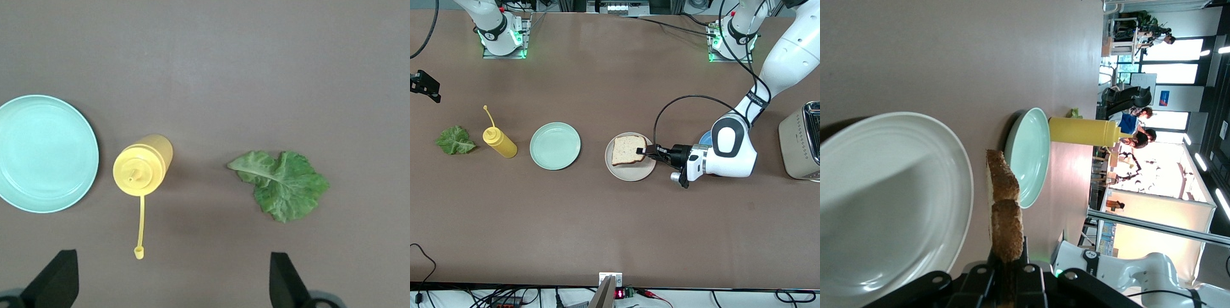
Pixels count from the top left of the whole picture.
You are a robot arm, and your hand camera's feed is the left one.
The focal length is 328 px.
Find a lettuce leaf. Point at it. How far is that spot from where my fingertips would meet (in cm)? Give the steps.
Where the fingertips would meet: pixel (177, 260), depth: about 16.4 cm
Lettuce leaf: pixel (282, 183), depth: about 55.0 cm
Ahead = object depth - fingertip depth = 55.0 - 16.4 = 38.6 cm
Right of the fingertips: about 15.2 cm
Down from the fingertips: about 1.2 cm
Straight-line distance = sqrt(ahead^2 + right^2 + down^2) = sqrt(38.6^2 + 15.2^2 + 1.2^2) = 41.5 cm
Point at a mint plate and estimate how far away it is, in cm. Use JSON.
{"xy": [39, 152], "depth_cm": 55.7}
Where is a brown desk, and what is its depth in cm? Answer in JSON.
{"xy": [264, 39], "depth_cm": 54.2}
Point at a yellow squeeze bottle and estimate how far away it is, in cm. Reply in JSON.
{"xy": [142, 167], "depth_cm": 39.8}
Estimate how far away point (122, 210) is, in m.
0.574
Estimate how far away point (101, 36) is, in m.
0.543
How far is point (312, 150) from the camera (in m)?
0.562
